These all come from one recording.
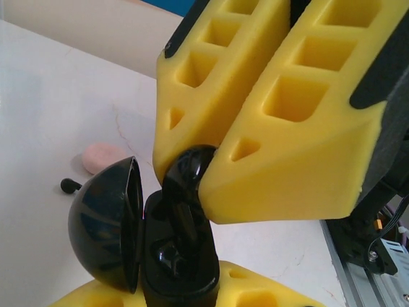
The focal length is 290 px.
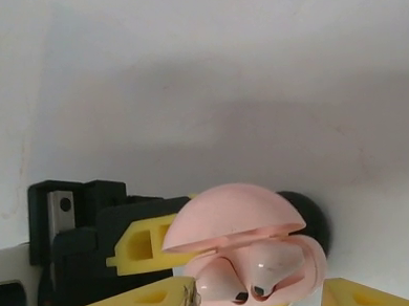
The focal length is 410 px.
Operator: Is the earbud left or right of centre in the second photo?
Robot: right
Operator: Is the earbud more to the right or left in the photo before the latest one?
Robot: left
